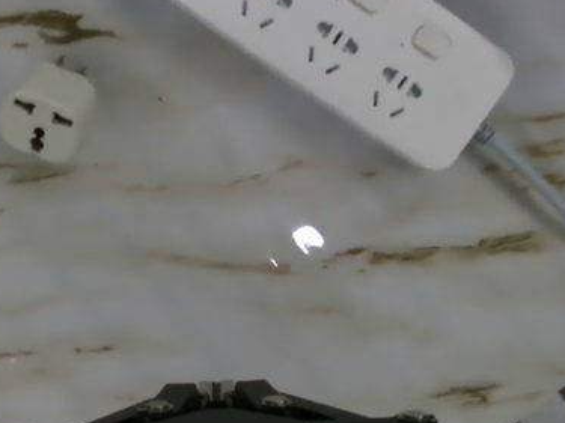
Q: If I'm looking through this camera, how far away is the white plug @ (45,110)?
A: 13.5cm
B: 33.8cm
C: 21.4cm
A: B
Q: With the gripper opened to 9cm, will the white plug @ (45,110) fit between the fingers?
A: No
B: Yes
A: B
